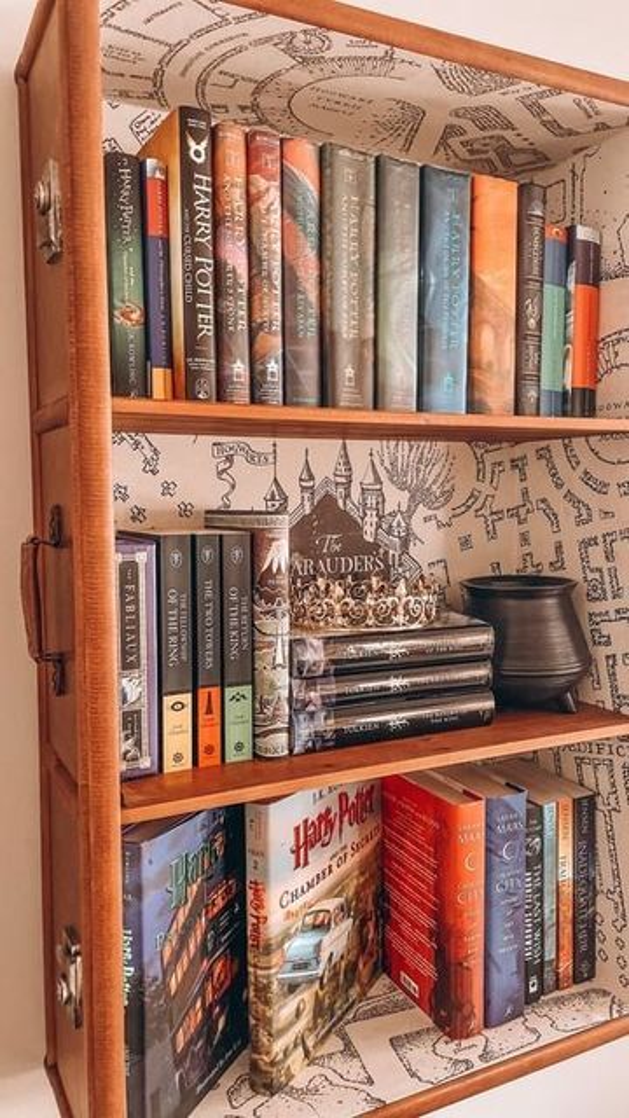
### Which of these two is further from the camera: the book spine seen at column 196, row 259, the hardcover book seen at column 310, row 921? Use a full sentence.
Out of the book spine seen at column 196, row 259 and the hardcover book seen at column 310, row 921, the one further from the camera is the hardcover book.

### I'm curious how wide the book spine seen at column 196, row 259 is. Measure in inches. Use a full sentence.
The width across the book spine seen at column 196, row 259 works out to 1.0 in.

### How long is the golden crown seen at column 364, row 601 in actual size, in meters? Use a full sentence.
The longest measurement of the golden crown seen at column 364, row 601 is around 0.140 m.

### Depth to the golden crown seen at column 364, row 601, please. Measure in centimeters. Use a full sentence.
Along the camera's viewing axis, the golden crown seen at column 364, row 601 is 118.5 cm out.

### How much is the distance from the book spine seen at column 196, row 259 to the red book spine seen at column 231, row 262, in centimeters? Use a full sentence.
The segment joining the book spine seen at column 196, row 259 and the red book spine seen at column 231, row 262 has a length of 3.0 cm.

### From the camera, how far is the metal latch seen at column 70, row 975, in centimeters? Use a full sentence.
The range from the camera to the metal latch seen at column 70, row 975 is 99.8 cm.

